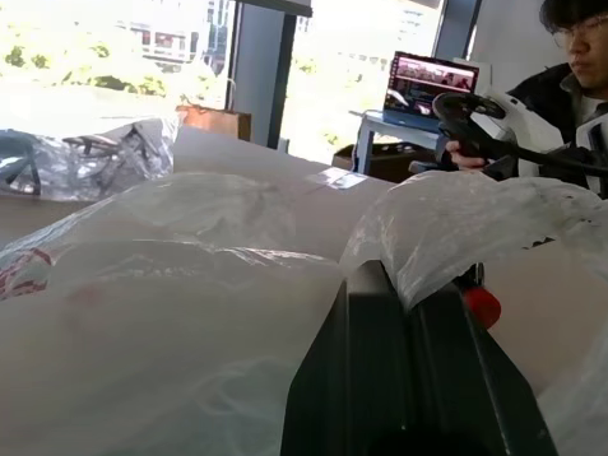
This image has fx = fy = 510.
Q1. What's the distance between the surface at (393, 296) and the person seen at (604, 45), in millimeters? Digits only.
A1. 993

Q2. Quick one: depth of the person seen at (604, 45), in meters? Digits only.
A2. 0.857

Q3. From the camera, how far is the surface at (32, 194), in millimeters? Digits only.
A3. 455

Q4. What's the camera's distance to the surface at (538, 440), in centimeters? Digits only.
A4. 5.7

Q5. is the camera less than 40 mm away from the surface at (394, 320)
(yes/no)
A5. No.

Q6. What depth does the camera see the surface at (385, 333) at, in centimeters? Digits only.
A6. 6.8

